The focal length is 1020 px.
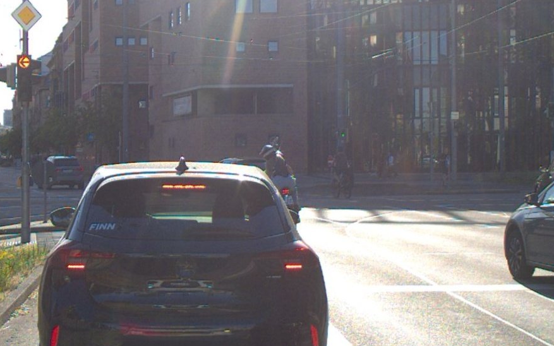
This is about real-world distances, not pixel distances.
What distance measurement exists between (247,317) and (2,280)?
610 cm

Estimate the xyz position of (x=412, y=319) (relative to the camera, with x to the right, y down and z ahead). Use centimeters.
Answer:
(127, 133, 983)

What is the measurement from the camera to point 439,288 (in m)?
12.1

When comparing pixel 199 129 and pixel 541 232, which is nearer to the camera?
pixel 541 232

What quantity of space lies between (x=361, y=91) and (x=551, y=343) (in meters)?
65.7

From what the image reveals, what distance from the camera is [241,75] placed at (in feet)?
246

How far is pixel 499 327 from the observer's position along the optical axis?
9454 mm

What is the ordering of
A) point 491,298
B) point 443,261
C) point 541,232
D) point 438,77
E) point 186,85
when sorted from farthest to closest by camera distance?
point 186,85 > point 438,77 > point 443,261 > point 541,232 > point 491,298

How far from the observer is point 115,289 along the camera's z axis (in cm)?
547

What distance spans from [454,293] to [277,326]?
639 cm

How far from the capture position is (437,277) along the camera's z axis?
13306mm

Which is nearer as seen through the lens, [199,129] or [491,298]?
[491,298]

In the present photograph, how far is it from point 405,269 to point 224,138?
61.1 meters

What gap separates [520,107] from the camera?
72992 millimetres

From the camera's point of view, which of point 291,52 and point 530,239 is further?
point 291,52

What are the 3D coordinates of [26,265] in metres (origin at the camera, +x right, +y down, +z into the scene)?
(-3.18, 1.12, 12.79)

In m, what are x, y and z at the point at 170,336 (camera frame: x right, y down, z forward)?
(-0.57, 0.84, 5.51)

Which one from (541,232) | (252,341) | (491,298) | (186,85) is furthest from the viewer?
(186,85)

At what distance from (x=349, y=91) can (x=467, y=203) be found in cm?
3512

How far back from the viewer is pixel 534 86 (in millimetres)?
73224

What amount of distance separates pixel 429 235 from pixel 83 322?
15.5 metres

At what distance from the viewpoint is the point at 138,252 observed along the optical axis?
5486 mm

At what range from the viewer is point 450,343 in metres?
8.62
